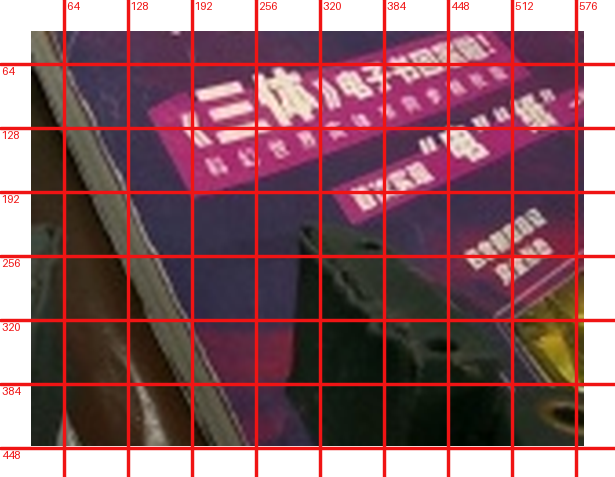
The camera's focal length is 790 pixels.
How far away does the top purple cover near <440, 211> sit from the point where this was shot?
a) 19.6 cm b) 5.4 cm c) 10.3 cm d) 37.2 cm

a)

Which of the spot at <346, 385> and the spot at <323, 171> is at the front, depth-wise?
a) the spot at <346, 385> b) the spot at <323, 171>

a)

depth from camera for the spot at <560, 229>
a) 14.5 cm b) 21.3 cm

b)

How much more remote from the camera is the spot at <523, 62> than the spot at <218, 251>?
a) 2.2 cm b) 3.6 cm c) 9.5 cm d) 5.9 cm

c)

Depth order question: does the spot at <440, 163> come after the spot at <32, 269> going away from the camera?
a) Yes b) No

a)

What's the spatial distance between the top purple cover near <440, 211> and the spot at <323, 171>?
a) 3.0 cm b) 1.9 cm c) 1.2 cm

a)

